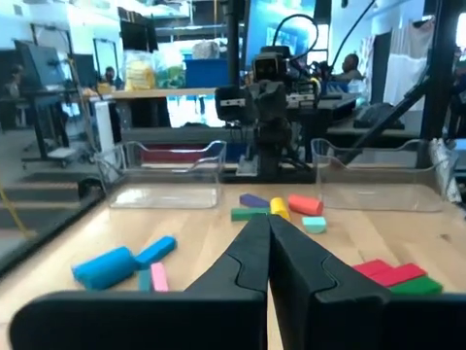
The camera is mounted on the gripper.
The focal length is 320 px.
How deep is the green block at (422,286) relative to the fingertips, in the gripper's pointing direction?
7.7 inches
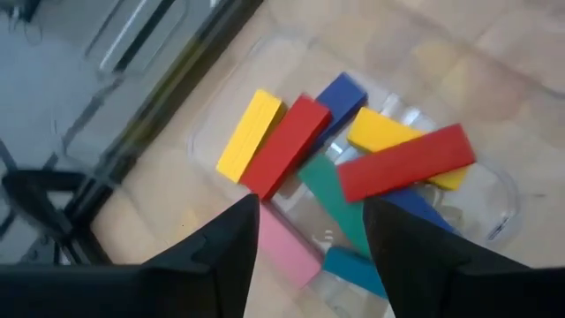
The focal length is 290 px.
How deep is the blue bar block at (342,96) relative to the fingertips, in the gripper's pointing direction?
4.1 inches
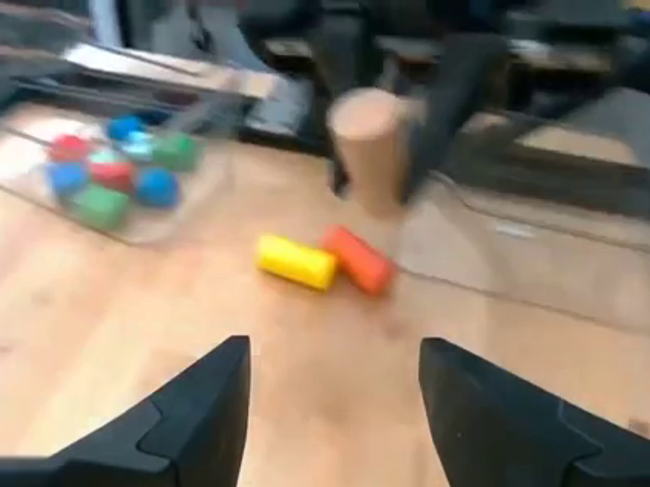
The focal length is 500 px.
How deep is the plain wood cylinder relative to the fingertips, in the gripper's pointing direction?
5.1 inches
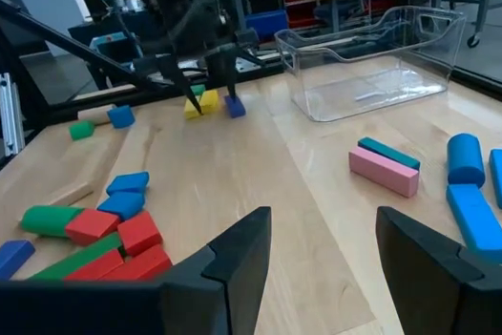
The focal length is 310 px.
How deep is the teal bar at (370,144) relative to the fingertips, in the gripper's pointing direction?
8.7 inches
